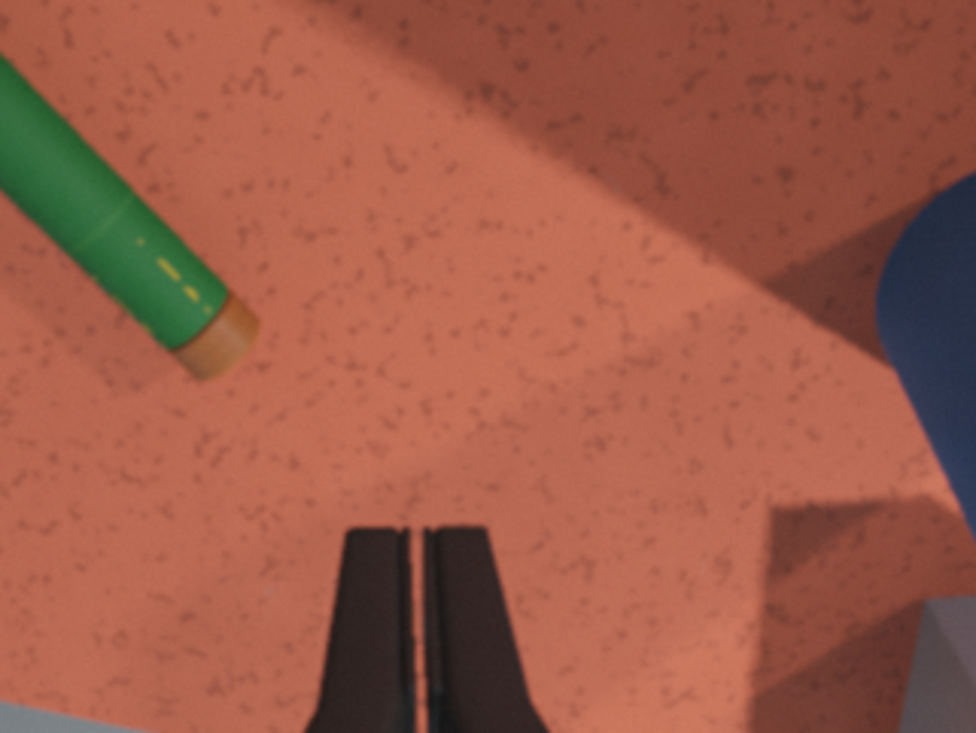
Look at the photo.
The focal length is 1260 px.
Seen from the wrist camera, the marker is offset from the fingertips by 5.8 cm left.
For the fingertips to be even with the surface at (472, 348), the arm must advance 11.4 cm.
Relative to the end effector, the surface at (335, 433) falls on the left.
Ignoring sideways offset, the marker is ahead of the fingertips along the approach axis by 9.9 cm.
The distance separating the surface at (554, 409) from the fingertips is 13.2 cm.
